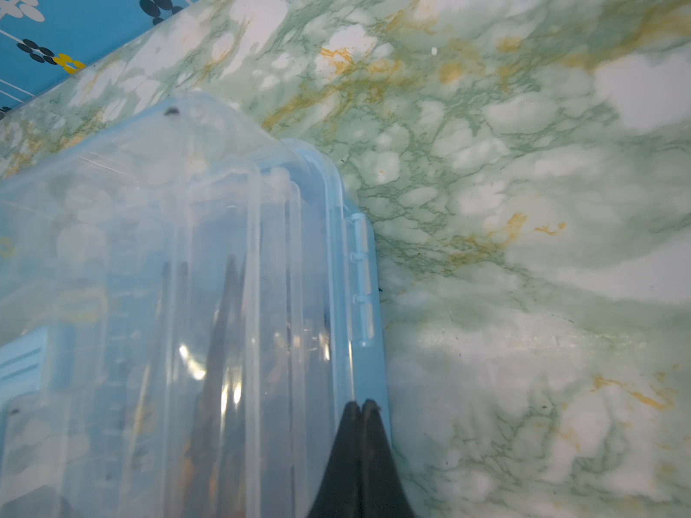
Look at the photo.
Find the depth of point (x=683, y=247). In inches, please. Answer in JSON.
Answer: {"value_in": 5}
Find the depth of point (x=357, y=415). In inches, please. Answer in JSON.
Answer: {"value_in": 3}
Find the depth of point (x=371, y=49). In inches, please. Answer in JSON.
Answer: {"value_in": 8}
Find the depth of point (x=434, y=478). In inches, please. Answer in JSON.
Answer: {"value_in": 6}
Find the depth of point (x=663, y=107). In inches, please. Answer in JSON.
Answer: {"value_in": 5}
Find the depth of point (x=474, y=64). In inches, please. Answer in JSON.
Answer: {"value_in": 7}
